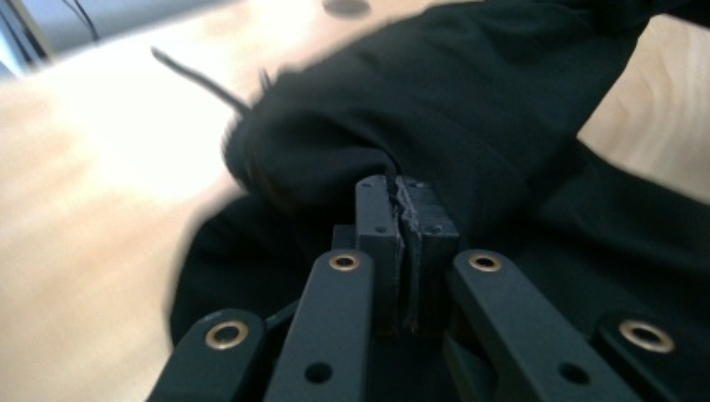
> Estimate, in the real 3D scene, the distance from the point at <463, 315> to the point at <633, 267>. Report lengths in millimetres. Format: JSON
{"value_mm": 179}
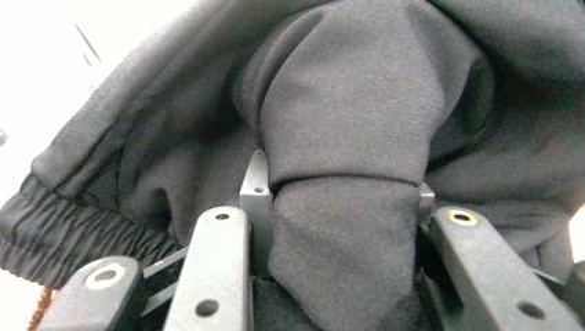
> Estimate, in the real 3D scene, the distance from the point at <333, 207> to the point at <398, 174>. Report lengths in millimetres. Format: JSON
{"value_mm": 19}
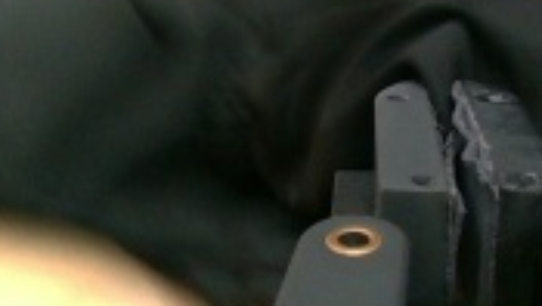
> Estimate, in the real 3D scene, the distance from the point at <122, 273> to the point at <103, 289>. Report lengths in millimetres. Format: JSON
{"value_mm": 7}
